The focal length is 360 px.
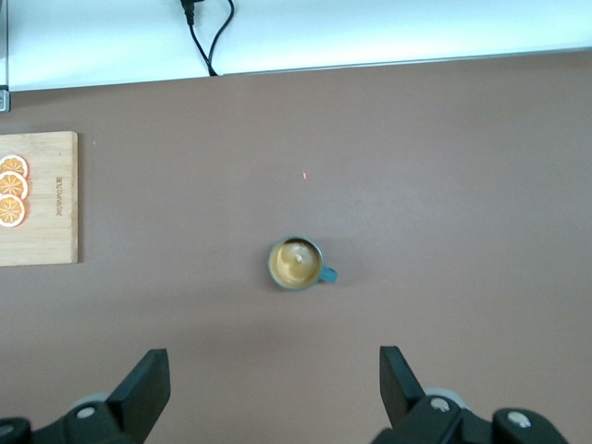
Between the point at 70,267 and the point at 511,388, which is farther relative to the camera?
the point at 70,267

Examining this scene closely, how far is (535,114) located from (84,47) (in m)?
0.822

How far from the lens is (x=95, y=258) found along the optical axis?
0.636 metres

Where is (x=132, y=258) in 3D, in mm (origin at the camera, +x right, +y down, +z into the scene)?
(-294, 62, 633)

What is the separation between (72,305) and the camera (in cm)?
63.3

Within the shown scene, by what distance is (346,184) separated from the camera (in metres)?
0.624

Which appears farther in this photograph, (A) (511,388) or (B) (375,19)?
(B) (375,19)

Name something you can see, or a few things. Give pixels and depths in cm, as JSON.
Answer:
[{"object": "small dark teal-green cylindrical cup", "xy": [298, 264], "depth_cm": 61.3}]

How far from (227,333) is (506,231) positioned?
51.0cm

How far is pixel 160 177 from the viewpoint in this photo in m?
0.639

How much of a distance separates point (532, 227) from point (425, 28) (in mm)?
396

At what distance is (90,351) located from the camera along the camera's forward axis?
24.69 inches

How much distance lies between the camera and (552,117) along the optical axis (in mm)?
614

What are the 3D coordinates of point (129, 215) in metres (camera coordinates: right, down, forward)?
(-0.303, -0.015, 0.638)

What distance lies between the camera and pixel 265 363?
0.613 metres

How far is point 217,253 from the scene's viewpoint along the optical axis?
0.627m

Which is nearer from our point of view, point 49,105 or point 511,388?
point 511,388

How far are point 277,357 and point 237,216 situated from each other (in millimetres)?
252
